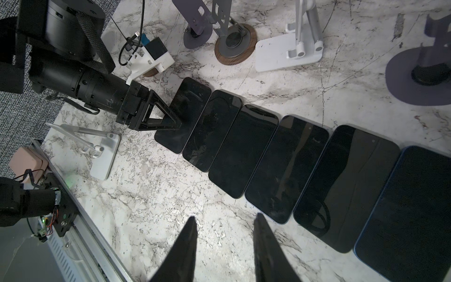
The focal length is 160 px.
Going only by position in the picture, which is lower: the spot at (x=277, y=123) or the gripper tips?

the gripper tips

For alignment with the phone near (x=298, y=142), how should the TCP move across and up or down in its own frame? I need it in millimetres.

right: 124 mm; down: 30 mm

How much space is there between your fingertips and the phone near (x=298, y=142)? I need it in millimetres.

195 mm

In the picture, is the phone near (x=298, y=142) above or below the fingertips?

above

